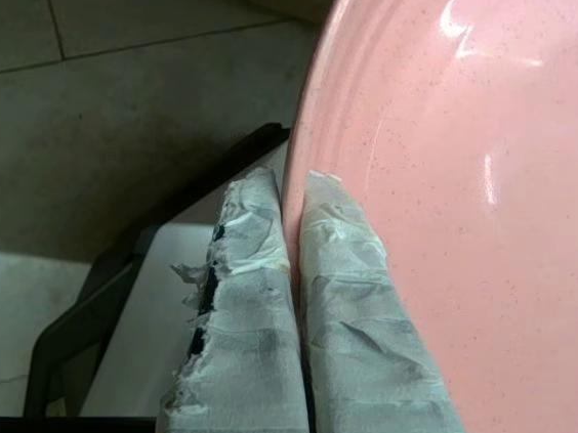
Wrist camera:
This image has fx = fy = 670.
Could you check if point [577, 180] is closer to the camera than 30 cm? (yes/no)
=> Yes.
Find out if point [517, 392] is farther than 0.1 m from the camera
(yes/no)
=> Yes.
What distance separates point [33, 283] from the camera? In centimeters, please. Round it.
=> The camera is 73 cm from point [33, 283].
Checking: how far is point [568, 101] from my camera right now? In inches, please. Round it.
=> Estimated at 7 in.
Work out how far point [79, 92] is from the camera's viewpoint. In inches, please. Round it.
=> Its depth is about 29 in.
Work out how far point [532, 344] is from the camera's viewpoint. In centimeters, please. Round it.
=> It's about 18 cm away.
